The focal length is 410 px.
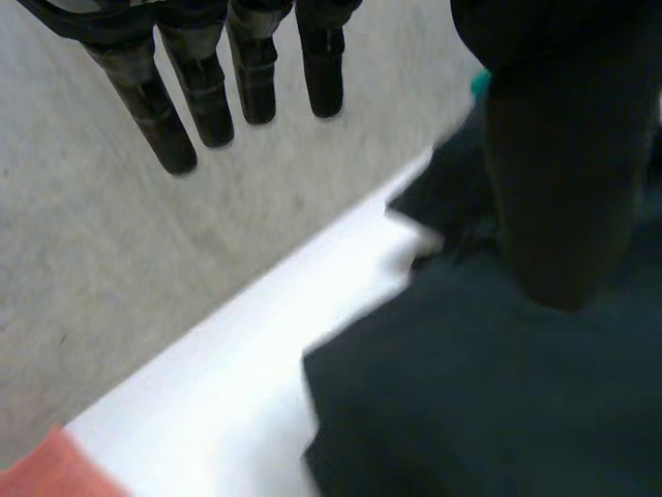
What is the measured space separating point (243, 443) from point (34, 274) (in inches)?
15.73

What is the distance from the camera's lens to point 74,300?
559 mm

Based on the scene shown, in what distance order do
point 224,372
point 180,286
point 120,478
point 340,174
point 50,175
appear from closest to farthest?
point 120,478 < point 224,372 < point 50,175 < point 180,286 < point 340,174

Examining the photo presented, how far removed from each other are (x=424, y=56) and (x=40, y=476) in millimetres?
1001

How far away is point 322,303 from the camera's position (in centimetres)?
49.0

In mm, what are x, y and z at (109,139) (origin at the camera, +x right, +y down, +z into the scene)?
(-319, -162, 577)

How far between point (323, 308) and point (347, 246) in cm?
17.0

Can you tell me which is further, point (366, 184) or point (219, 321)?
point (366, 184)

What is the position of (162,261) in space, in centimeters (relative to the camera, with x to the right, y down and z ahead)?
(-26.0, 1.5, 62.3)

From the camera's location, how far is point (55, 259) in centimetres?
54.5

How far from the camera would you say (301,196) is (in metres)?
0.76

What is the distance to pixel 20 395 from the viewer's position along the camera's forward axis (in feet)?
1.73

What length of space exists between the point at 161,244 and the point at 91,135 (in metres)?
0.18

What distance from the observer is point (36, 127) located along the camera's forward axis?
1.738 feet

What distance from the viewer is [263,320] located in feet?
1.75

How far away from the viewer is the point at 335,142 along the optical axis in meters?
0.80

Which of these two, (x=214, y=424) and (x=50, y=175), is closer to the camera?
(x=214, y=424)
